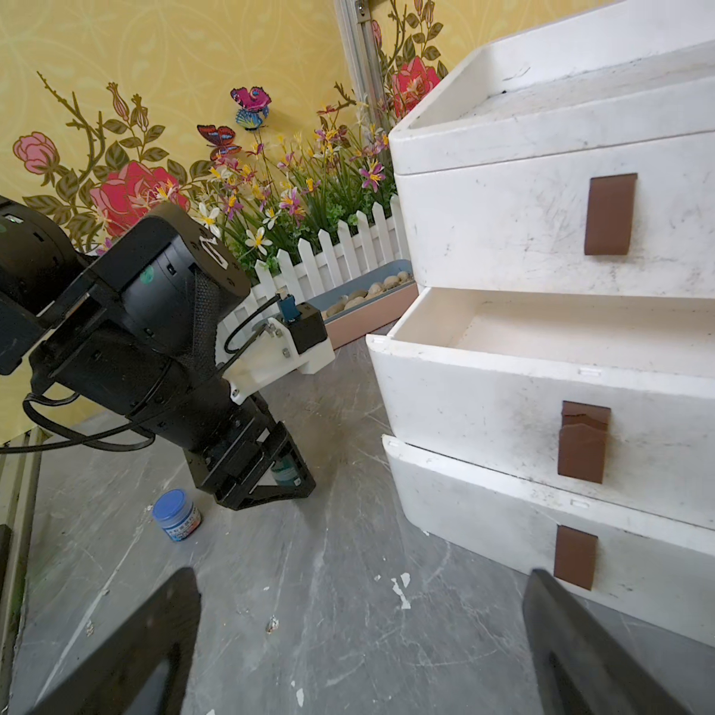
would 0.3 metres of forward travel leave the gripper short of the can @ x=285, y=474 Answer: nope
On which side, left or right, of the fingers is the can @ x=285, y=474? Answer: left
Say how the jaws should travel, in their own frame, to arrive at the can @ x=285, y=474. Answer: left: 0.063 metres / down: 0.159 metres / forward: 0.217 metres
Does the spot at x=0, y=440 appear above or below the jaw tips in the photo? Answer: above
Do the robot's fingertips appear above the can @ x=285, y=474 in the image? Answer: nope
